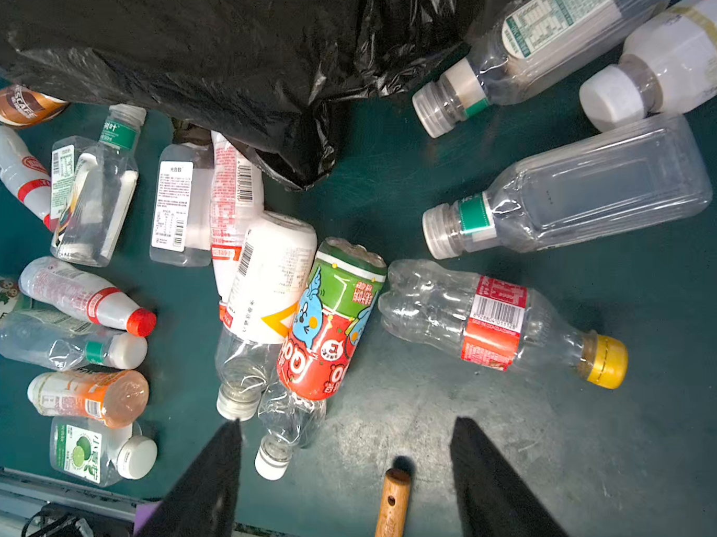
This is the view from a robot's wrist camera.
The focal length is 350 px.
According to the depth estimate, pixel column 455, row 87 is 27 centimetres from the camera.
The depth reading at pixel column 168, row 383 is 43 centimetres.
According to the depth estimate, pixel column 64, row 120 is 52 centimetres from the camera.
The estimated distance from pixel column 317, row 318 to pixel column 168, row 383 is 27 centimetres.
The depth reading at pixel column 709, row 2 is 20 centimetres.
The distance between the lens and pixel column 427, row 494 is 32 centimetres.
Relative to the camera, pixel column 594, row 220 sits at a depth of 22 centimetres.
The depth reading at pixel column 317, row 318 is 28 centimetres.
